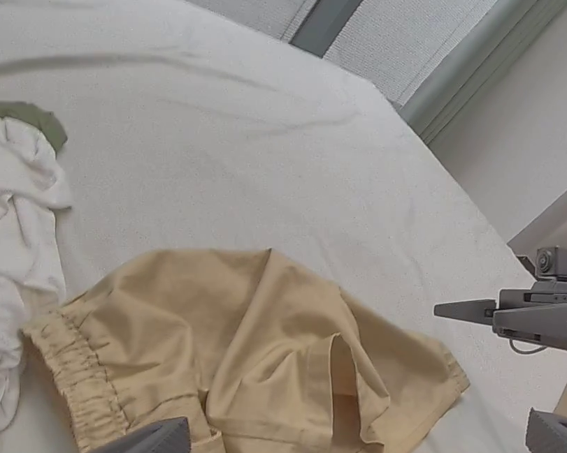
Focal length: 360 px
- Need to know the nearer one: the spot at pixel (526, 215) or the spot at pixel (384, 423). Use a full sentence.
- In the comparison between the spot at pixel (526, 215) and the spot at pixel (384, 423), the closer to the camera is the spot at pixel (384, 423).
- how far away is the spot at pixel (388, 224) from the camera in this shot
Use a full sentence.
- The range from the camera to the spot at pixel (388, 224) is 27.6 in.
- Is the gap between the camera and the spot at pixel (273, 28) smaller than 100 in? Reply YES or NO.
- YES
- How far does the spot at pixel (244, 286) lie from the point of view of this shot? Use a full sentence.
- The distance from the camera to the spot at pixel (244, 286) is 13.7 in.
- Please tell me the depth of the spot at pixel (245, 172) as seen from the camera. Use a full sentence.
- The spot at pixel (245, 172) appears at a camera distance of 22.4 in.
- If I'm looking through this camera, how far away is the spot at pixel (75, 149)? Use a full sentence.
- The camera is separated from the spot at pixel (75, 149) by 16.4 in.
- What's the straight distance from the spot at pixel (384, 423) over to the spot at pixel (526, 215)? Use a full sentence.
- The direct distance between the spot at pixel (384, 423) and the spot at pixel (526, 215) works out to 73.8 in.
